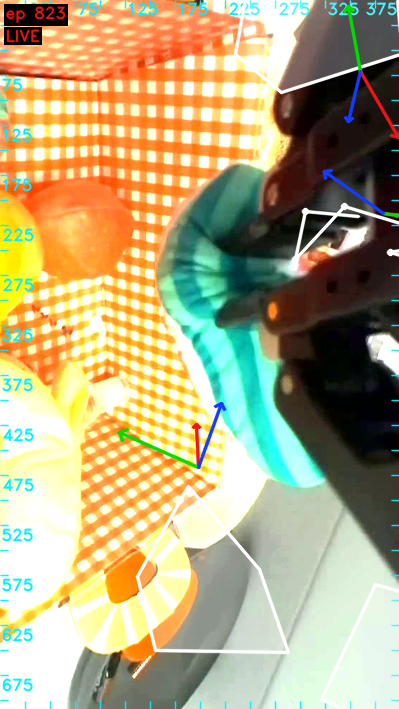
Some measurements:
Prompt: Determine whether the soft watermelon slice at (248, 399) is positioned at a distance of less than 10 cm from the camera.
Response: No

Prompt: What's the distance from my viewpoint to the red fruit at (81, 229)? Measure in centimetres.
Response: 25.7 cm

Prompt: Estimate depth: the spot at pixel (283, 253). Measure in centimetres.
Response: 15.9 cm

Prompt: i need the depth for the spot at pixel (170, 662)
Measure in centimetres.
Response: 56.5 cm

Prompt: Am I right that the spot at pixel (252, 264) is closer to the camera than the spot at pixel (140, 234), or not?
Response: Yes

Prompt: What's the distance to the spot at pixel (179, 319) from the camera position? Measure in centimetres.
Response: 17.9 cm

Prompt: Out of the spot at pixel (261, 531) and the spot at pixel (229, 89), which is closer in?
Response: The spot at pixel (229, 89)

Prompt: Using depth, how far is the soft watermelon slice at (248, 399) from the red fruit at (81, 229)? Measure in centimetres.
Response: 13.6 cm

